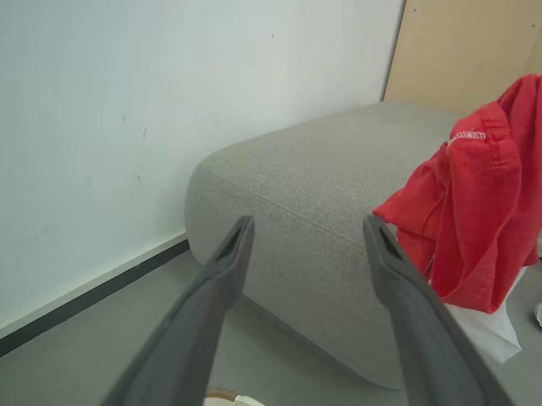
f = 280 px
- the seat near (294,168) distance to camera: 49.0 centimetres.
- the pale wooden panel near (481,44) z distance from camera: 92.1 centimetres.
